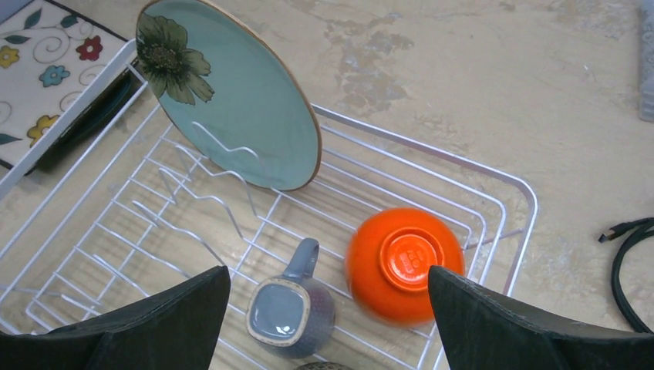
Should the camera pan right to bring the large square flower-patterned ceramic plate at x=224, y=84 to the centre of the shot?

no

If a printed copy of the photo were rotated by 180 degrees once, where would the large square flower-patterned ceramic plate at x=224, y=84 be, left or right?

right

